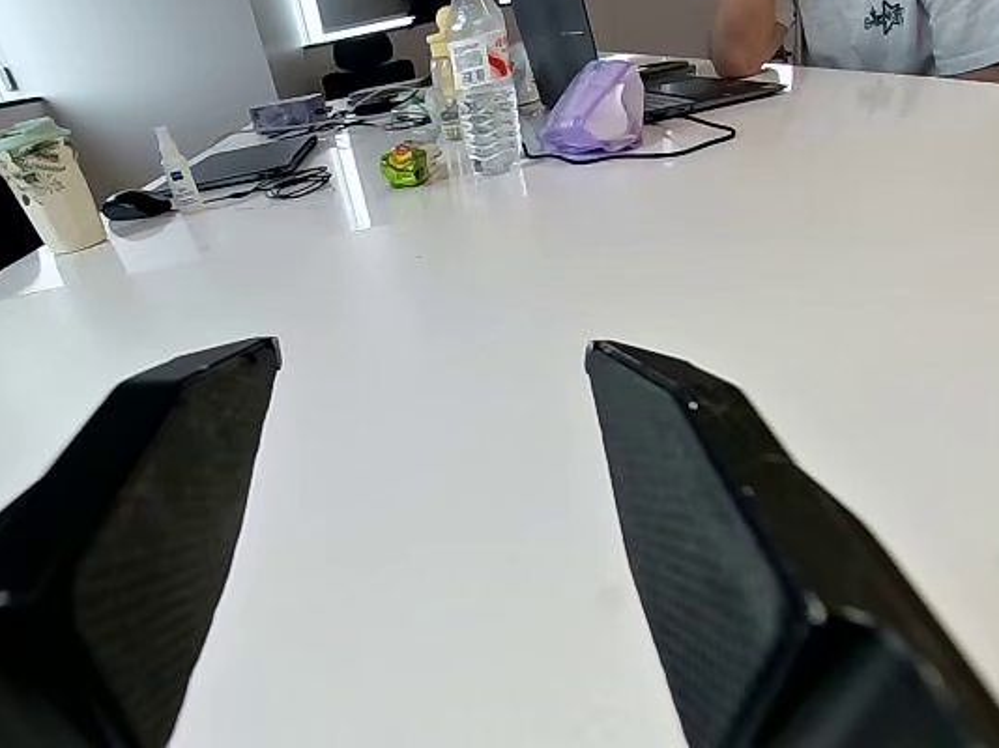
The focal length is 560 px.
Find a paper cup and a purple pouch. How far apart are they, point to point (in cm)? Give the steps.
Paper cup: pixel (45, 184), depth ≈ 67.1 cm
Purple pouch: pixel (595, 107), depth ≈ 62.4 cm
Gap in the image plane ≈ 64.3 cm
Depth gap = 67.1 - 62.4 = 4.7 cm
Straight-line distance = sqrt(gap in the image plane^2 + depth gap^2) = sqrt(64.3^2 + 4.7^2) = 64.5 cm
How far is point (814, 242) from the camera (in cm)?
37.3
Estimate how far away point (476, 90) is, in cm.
62.8
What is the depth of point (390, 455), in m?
0.27
